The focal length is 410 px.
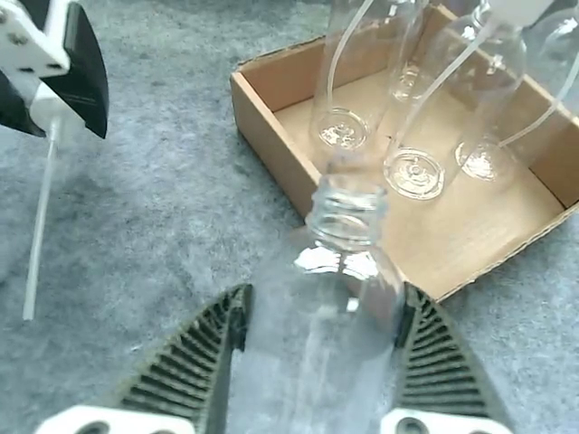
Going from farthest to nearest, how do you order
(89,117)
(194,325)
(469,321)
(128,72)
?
(128,72) > (469,321) > (89,117) > (194,325)

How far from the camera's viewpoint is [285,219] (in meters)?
0.218

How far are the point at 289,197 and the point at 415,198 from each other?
0.073 meters

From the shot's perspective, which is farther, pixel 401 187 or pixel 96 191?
pixel 401 187

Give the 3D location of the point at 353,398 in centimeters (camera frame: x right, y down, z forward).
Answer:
(1.4, 4.8, 10.9)

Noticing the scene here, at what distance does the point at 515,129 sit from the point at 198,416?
22.9 centimetres

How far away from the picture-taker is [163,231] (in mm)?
207

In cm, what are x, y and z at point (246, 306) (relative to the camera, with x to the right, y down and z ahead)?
(-1.5, 2.4, 11.3)

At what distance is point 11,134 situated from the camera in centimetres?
22.7

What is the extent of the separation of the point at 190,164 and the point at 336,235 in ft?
0.483

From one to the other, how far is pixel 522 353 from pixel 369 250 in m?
0.136

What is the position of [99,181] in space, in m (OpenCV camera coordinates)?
(-0.107, -0.019, 0.218)

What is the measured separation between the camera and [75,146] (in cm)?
22.7

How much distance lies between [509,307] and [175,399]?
18.3cm

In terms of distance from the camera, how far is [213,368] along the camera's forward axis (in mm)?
88

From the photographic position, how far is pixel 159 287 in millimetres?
193

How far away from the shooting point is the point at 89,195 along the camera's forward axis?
0.699 ft

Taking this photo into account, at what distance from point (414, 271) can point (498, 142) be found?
98mm

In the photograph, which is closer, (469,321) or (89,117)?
(89,117)

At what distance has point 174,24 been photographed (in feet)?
0.946

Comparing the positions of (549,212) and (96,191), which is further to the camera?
(549,212)

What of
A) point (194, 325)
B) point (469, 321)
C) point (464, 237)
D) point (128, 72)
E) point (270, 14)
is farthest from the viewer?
point (270, 14)

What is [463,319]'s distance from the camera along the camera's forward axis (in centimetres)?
20.1
